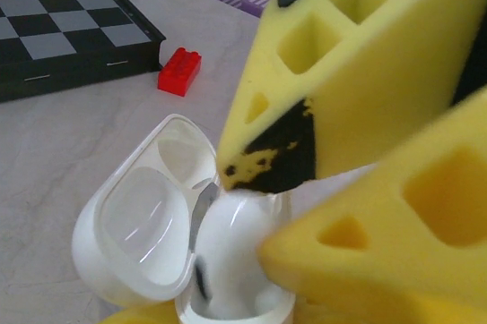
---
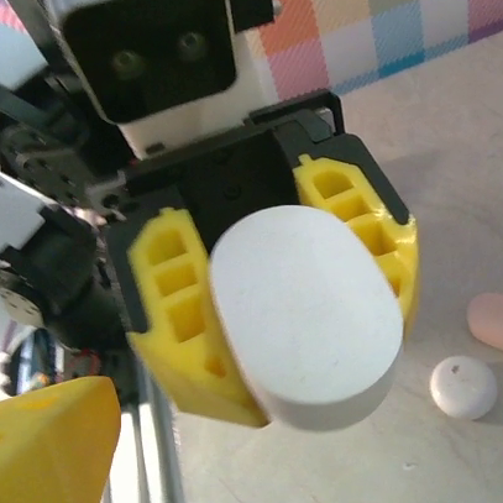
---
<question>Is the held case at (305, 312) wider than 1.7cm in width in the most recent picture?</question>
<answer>yes</answer>
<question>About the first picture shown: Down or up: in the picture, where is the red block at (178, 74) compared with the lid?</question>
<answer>up</answer>
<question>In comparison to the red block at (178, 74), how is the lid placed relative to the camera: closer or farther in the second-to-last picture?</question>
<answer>closer</answer>
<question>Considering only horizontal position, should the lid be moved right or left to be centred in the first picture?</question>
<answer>right</answer>
